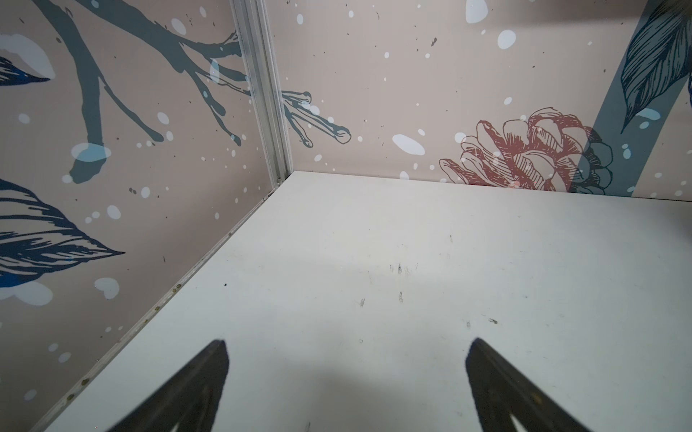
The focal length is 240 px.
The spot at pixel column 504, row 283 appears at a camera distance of 10 inches.
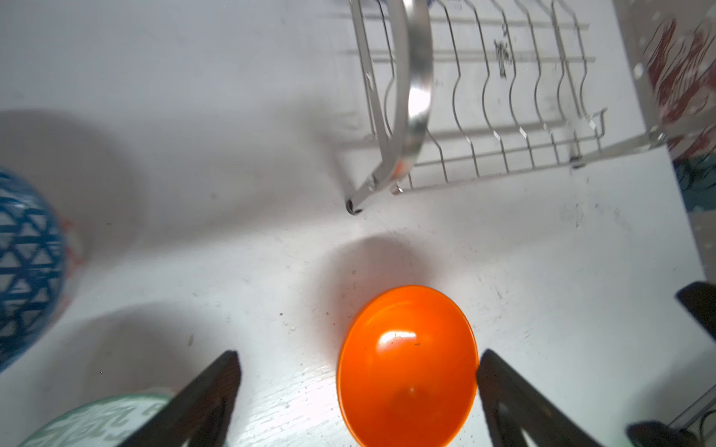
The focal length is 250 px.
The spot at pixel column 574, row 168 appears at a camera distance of 13 inches.
